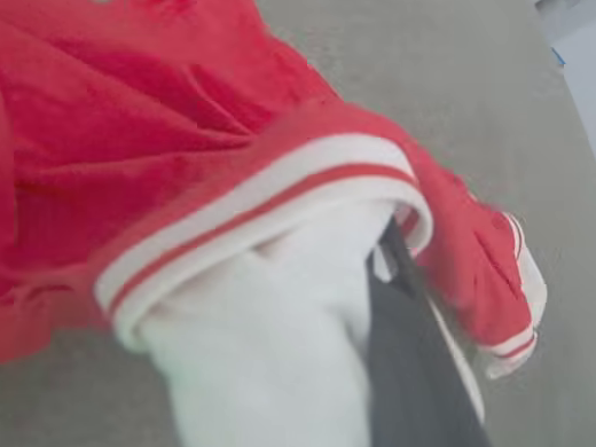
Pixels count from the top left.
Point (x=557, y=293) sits 46 cm from the camera.
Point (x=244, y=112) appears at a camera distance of 26 cm.
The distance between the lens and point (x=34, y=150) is 22 cm.
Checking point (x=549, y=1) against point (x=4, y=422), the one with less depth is point (x=4, y=422).
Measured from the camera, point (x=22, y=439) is 20 cm away.
